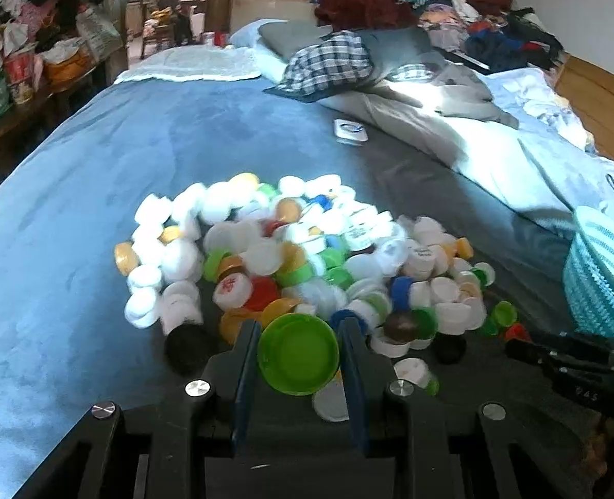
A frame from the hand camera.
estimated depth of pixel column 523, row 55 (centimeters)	112.6
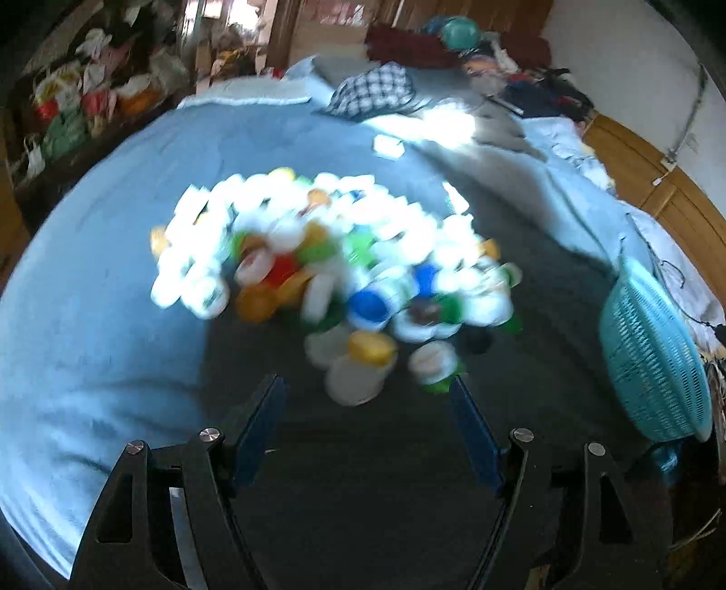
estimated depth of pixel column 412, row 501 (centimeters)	14.0
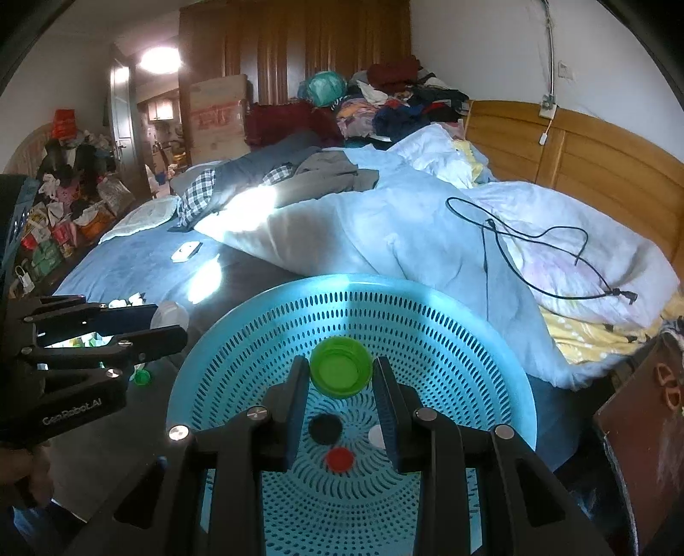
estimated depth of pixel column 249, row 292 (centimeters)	53.0
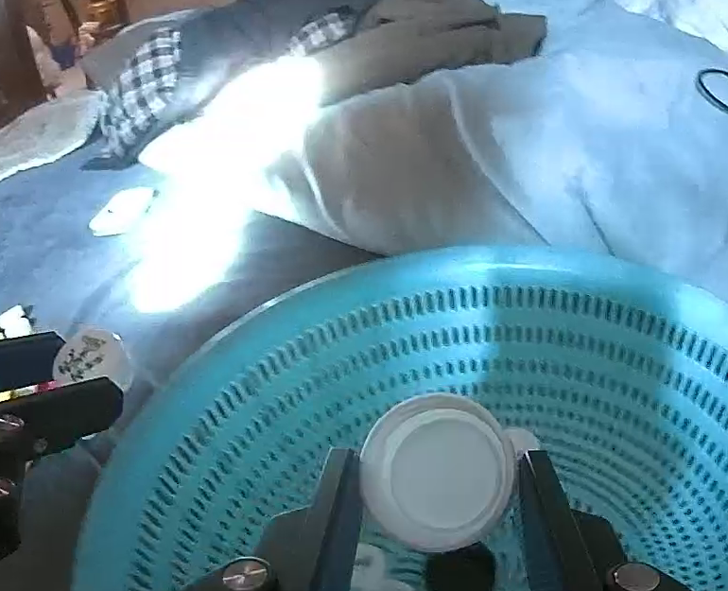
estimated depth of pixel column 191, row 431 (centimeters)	29.1
